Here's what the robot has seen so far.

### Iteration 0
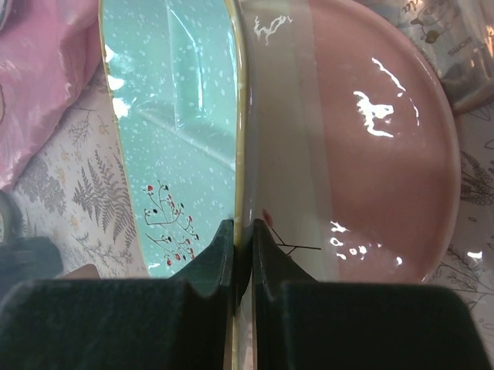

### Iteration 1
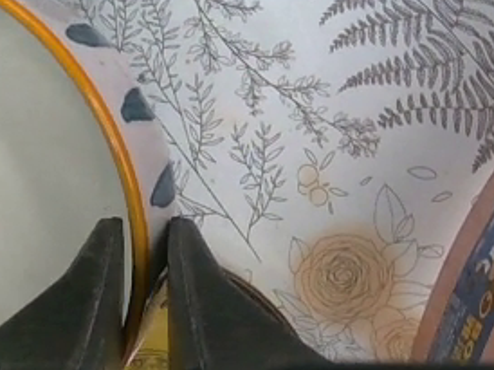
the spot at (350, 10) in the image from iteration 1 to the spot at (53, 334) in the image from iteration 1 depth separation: 23 cm
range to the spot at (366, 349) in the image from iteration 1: 33 cm
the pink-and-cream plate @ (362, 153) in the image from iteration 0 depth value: 17 cm
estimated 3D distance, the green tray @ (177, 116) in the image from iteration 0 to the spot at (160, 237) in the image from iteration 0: 9 cm
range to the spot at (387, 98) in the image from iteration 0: 15 cm
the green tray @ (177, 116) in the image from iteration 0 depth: 17 cm
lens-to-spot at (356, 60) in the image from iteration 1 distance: 32 cm
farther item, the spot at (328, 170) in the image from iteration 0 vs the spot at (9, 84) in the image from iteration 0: The spot at (9, 84) in the image from iteration 0
